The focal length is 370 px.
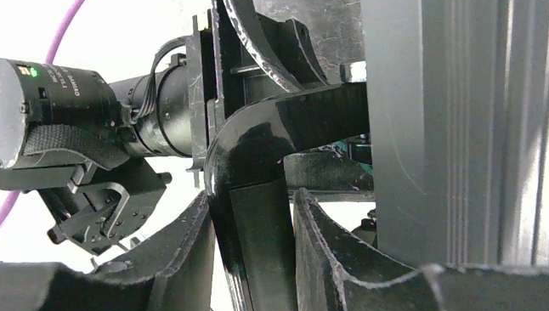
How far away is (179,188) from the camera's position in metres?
0.445

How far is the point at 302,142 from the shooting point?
12.1cm

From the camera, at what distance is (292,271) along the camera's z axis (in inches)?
5.14

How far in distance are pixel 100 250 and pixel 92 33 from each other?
1.065 feet

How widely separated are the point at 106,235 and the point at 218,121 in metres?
0.151

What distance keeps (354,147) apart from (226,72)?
0.071m

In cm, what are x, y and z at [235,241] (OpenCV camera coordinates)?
(-1.3, 2.9, 12.4)

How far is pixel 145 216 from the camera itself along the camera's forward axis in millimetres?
283

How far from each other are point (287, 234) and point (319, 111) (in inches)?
1.72

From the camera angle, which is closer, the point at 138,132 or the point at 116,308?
the point at 116,308

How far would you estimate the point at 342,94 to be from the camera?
0.399 feet

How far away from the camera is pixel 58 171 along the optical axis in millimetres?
211

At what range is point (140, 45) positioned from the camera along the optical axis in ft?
1.315

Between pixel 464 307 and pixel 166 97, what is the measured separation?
202 mm

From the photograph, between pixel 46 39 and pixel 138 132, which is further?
pixel 46 39

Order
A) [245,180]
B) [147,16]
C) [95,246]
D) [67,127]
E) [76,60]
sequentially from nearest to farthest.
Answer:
[245,180]
[67,127]
[95,246]
[147,16]
[76,60]

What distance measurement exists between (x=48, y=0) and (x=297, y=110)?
58.1 cm

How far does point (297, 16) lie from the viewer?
0.822 ft

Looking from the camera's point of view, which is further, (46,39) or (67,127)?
(46,39)

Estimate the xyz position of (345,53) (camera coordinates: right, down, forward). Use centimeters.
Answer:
(4.5, -6.5, 23.7)

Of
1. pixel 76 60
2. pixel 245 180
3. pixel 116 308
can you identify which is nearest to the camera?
pixel 116 308

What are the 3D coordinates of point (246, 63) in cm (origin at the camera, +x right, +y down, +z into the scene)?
(-1.3, -4.3, 17.0)

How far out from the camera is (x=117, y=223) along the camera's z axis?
26.1 centimetres
